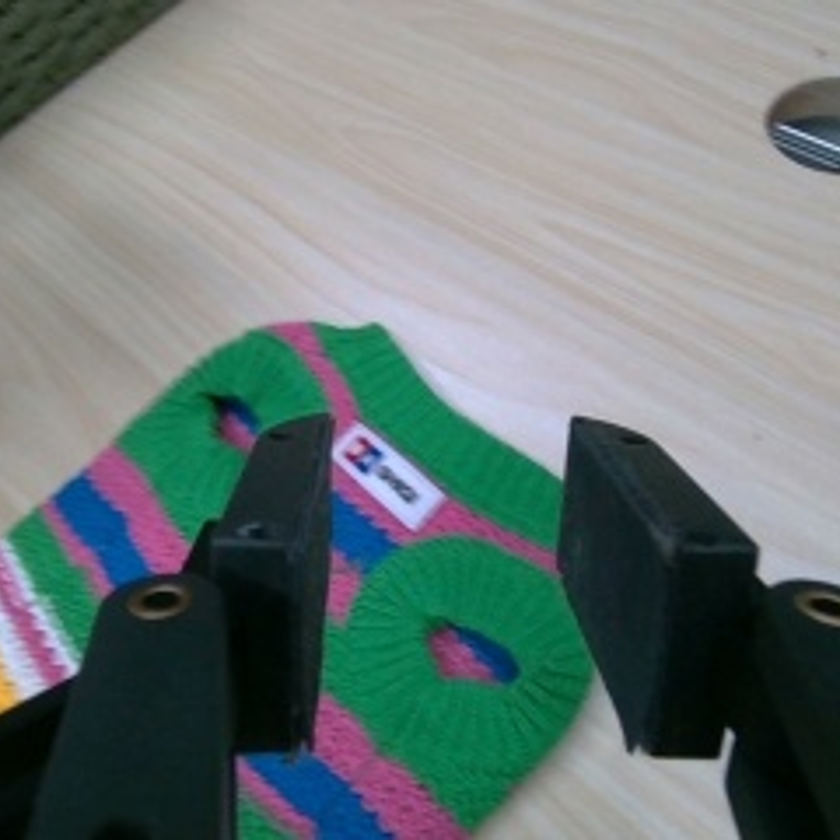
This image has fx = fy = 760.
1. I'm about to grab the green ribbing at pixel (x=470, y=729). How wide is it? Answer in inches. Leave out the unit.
2.5
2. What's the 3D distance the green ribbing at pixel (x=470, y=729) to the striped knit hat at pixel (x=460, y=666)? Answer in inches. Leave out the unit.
0.7
